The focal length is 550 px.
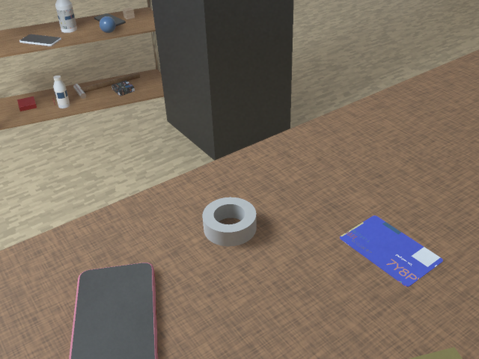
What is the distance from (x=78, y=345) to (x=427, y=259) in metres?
0.325

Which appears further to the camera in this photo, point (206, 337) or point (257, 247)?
point (257, 247)

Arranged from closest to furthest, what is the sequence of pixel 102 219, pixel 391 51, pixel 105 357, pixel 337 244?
pixel 105 357, pixel 337 244, pixel 102 219, pixel 391 51

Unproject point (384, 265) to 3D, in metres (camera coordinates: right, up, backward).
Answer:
(0.137, -0.082, -0.517)

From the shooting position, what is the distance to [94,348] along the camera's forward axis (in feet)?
1.461

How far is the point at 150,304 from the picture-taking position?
18.88 inches

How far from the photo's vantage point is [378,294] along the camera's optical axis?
0.491 m

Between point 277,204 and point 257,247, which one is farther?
point 277,204

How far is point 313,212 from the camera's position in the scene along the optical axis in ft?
1.914

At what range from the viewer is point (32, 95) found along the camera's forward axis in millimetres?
2534

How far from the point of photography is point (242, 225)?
1.780 feet

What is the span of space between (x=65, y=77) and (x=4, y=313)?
237.6 centimetres

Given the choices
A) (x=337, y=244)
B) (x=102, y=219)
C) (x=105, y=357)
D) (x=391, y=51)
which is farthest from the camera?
(x=391, y=51)

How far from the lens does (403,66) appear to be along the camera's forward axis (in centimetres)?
266.5

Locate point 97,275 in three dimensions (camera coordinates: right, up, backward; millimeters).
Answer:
(-132, -89, -510)

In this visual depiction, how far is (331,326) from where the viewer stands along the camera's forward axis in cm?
46.5

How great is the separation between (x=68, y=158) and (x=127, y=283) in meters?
1.725

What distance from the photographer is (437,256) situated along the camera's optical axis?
0.525 m

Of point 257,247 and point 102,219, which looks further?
point 102,219

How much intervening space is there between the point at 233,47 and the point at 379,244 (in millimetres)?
1419

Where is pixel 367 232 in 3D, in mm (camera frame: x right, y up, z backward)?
(130, -54, -554)

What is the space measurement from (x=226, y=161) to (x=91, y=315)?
0.862ft

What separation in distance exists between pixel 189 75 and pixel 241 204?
1.472 m
